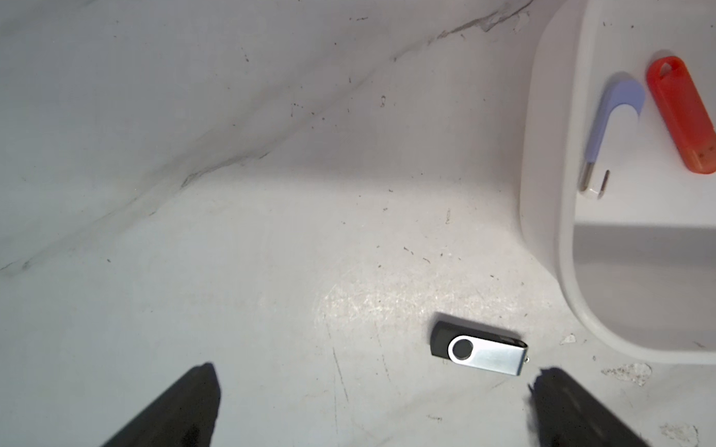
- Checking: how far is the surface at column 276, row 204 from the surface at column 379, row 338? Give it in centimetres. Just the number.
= 9.3
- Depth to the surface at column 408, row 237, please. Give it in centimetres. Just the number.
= 19.4
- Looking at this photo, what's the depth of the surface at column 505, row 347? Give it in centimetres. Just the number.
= 19.7
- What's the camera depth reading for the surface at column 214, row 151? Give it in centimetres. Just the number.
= 18.8
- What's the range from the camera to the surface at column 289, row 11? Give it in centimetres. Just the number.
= 17.1
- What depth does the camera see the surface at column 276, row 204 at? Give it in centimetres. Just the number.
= 19.3
